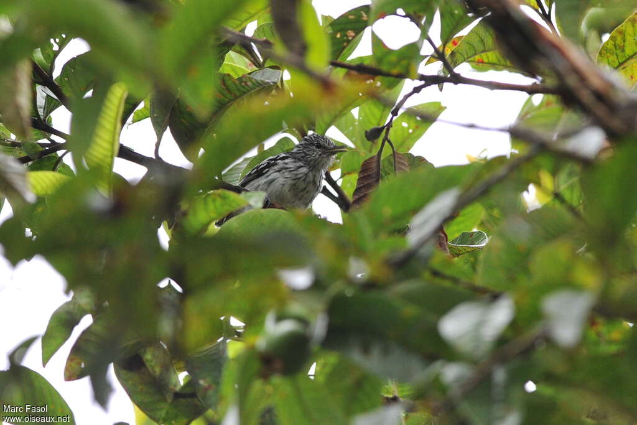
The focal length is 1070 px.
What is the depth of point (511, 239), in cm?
69.2
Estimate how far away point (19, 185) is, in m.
0.636
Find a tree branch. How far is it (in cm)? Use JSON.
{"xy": [389, 74], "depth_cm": 87.5}
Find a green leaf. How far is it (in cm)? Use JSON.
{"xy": [412, 200], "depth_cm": 69.1}
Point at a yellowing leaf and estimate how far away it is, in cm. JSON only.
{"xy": [107, 135], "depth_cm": 72.6}
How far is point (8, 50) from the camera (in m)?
0.593
